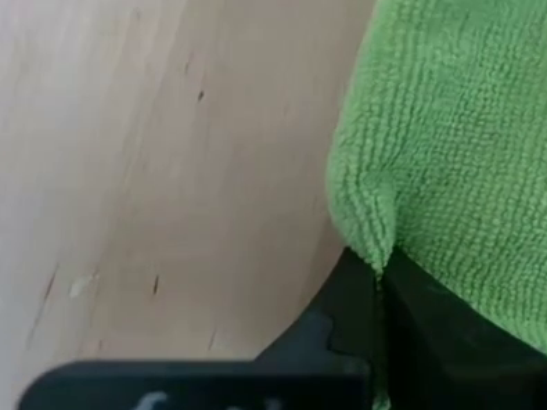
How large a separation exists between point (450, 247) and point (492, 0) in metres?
0.052

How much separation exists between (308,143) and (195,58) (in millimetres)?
28

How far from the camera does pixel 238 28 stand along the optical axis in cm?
9.1

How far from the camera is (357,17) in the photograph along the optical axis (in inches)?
3.54

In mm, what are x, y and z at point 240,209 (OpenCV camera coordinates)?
(-7, 1, 94)

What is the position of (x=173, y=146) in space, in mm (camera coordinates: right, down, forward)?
(-20, -12, 93)

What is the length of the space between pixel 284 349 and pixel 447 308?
0.029 meters

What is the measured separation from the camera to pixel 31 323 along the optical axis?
0.097 meters

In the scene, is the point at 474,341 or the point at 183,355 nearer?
the point at 474,341

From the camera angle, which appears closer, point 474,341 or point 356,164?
point 474,341

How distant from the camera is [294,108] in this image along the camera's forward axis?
9.2 cm

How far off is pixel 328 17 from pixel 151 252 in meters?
0.060

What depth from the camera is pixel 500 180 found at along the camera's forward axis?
0.092 meters

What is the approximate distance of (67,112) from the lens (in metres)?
0.094

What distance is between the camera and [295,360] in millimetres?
58

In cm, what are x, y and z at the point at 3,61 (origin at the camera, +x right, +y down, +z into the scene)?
(-5.3, -2.8, 9.3)

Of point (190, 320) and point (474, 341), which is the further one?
point (190, 320)

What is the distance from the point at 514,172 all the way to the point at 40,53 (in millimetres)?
100

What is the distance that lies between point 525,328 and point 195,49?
0.093 m

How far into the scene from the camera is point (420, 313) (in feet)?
0.229

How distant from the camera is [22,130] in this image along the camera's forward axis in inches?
3.71
